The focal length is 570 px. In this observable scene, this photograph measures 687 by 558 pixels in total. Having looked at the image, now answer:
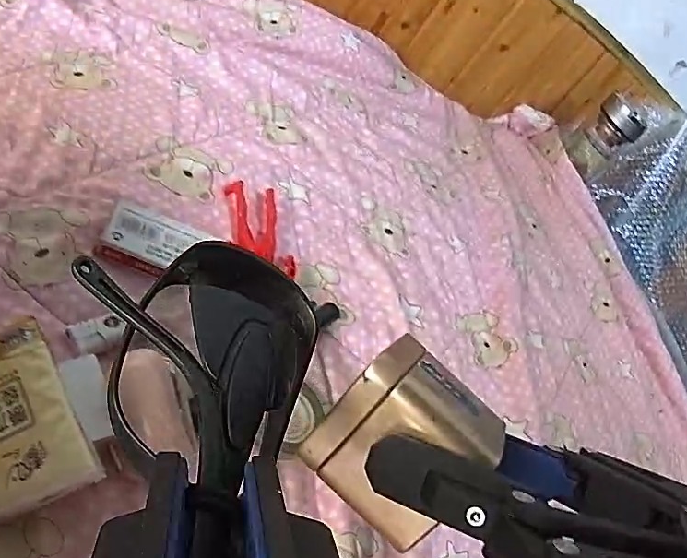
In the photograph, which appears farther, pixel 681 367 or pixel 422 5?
pixel 681 367

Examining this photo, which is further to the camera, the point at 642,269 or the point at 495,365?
the point at 642,269

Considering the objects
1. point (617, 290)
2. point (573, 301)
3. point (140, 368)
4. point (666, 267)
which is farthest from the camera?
point (666, 267)

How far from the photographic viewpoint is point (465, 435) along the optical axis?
167mm

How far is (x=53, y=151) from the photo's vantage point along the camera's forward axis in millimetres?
326

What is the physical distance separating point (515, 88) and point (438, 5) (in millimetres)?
188

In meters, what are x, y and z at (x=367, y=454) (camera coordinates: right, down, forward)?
(0.009, 0.053, 0.167)

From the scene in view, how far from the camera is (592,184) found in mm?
768

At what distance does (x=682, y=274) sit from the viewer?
0.833 metres

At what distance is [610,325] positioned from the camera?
63.2 cm

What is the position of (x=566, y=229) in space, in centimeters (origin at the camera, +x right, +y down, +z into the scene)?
(29.0, -6.6, 69.0)

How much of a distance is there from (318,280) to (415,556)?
0.633ft

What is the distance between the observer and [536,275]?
594 millimetres

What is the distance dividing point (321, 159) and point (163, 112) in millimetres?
141

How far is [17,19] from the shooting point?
0.379 meters

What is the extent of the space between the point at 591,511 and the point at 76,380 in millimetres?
224

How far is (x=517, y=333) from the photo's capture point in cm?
48.2

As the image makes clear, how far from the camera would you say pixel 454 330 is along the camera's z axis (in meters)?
0.450

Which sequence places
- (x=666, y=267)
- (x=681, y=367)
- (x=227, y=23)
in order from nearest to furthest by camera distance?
(x=227, y=23)
(x=681, y=367)
(x=666, y=267)

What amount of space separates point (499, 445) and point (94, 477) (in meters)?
0.155

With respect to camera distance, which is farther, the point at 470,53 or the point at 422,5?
the point at 470,53

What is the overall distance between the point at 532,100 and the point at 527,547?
0.786 m

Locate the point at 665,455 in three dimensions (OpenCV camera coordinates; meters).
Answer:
(0.393, 0.191, 0.572)
